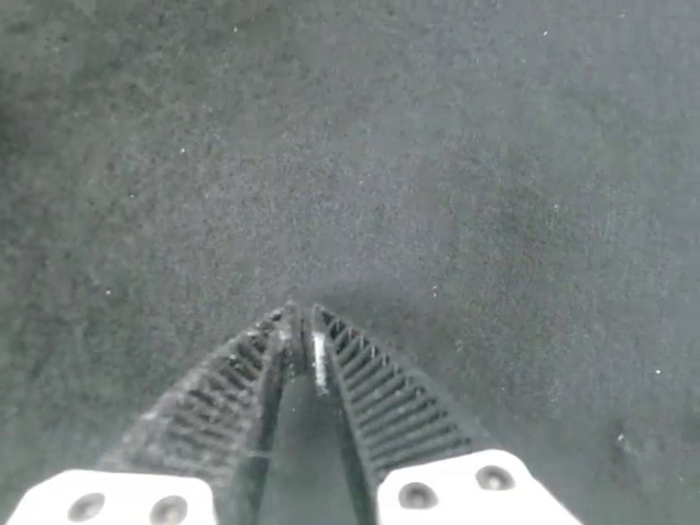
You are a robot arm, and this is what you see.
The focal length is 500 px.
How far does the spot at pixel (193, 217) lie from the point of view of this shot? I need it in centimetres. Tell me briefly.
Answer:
It's roughly 14.7 cm from the lens.
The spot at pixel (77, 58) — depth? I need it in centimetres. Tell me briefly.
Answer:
Somewhere near 14.0 cm.
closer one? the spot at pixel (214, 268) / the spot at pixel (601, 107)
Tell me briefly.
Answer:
It looks like the spot at pixel (214, 268) is nearer.
